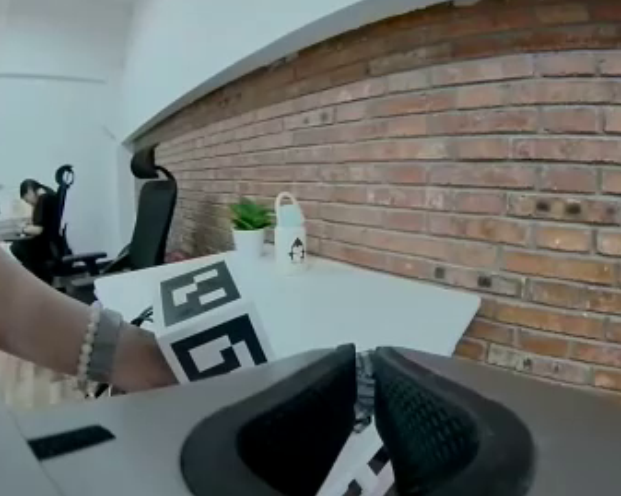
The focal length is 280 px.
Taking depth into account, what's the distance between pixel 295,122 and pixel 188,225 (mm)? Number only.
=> 1234
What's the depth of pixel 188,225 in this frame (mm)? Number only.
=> 1853
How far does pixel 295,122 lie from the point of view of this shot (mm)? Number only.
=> 928
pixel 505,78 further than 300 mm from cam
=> Yes
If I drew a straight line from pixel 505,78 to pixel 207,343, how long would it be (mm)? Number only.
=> 680
